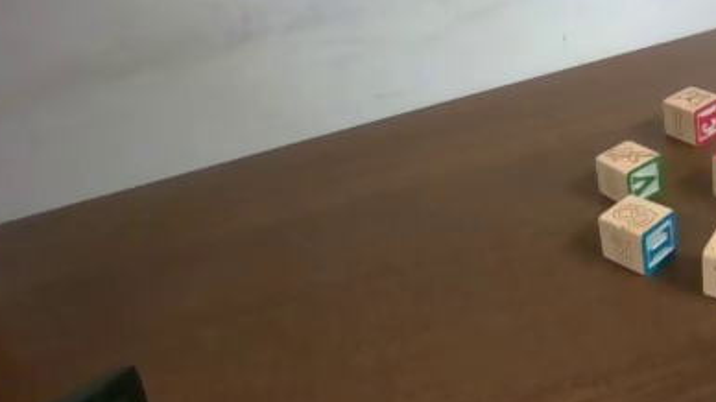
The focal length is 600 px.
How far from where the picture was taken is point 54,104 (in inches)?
25.68

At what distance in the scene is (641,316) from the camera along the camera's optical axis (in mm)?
301

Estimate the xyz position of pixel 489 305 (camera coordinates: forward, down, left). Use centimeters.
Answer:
(35.0, 6.2, -7.9)

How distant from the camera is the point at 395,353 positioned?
13.54 inches

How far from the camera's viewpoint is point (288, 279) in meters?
0.444

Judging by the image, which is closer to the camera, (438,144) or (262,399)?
(262,399)

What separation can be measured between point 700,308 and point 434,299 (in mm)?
152

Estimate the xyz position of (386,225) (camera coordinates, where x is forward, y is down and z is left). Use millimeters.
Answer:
(460, 19, -23)

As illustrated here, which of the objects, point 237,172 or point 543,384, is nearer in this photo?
point 543,384

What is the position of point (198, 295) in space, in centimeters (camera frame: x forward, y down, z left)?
(46.6, 7.0, 11.5)

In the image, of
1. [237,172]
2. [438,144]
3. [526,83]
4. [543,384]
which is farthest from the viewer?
[237,172]

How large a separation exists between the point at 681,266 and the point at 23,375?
1.454ft

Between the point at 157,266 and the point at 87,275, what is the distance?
70mm

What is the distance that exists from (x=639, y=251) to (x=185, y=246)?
14.75 inches

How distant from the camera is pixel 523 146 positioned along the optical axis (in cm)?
49.2

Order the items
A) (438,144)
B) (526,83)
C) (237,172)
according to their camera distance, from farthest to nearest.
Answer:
(237,172), (526,83), (438,144)

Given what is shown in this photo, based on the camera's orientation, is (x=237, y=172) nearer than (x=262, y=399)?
No

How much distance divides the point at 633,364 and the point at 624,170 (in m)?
0.134

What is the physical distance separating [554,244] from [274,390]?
0.628 ft

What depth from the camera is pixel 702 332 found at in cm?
27.8

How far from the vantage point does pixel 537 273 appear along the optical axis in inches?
14.03

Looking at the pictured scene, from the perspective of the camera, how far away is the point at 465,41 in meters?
0.587

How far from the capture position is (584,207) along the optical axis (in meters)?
0.394
